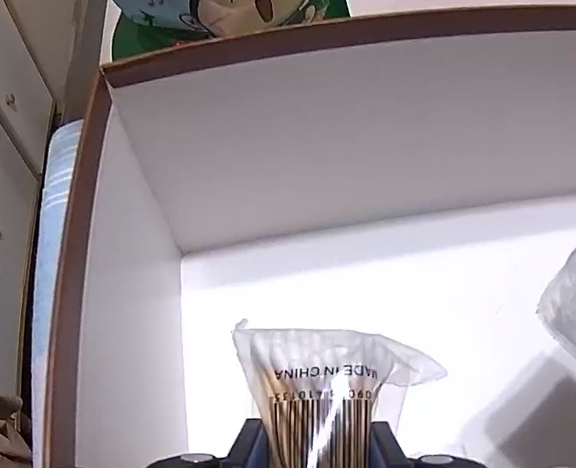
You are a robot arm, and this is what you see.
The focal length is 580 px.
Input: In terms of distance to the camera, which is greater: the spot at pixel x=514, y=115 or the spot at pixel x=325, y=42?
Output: The spot at pixel x=514, y=115 is deeper.
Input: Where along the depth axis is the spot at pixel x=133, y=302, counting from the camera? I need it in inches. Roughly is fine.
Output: Maybe 8 inches.
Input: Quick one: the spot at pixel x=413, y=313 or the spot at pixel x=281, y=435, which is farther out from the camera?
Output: The spot at pixel x=413, y=313 is deeper.
